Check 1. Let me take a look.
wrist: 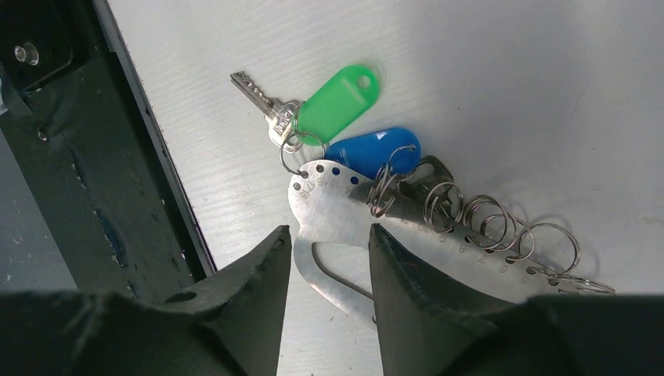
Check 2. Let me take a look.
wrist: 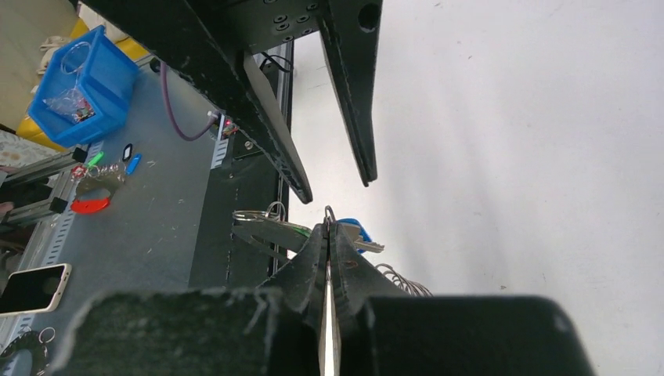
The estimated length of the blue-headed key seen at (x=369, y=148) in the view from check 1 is 39 millimeters.
